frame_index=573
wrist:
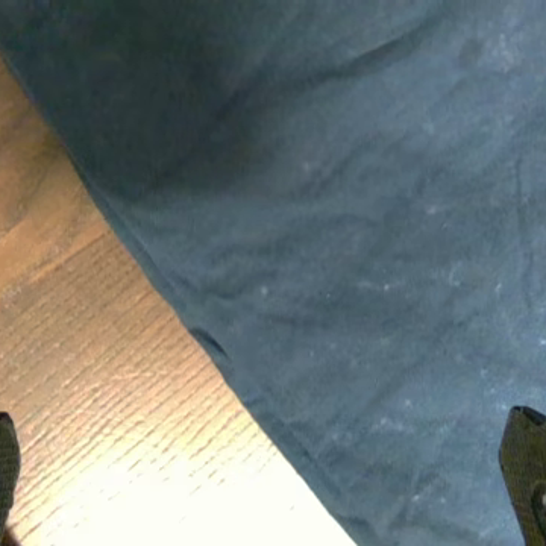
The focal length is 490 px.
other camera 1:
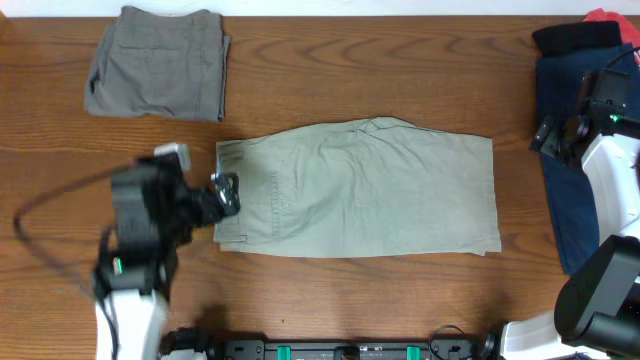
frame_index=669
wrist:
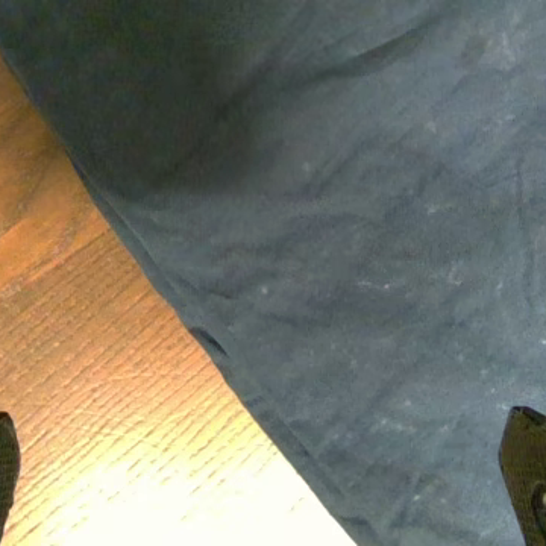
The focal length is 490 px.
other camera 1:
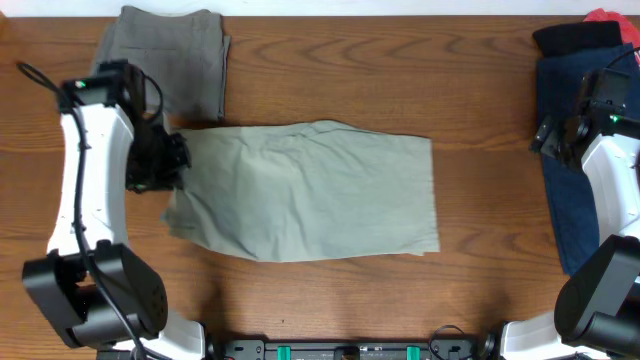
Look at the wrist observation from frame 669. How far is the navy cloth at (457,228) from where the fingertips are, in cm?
15.7 cm.
